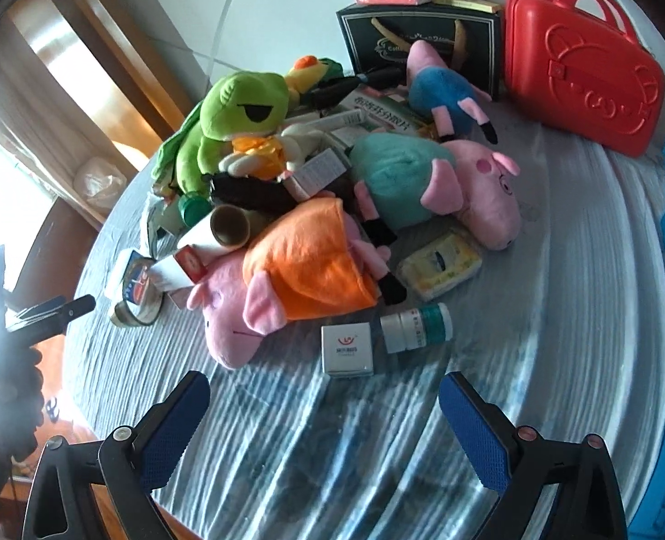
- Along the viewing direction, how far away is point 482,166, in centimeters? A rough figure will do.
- That's 24 cm.
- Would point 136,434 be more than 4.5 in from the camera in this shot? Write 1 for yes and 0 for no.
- 0
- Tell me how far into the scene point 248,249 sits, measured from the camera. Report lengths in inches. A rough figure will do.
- Estimated at 10 in.
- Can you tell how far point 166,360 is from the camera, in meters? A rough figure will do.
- Point 166,360 sits about 0.30 m away.
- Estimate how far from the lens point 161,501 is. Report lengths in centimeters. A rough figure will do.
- 21 cm.
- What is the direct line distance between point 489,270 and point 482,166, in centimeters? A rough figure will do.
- 11 cm or so.
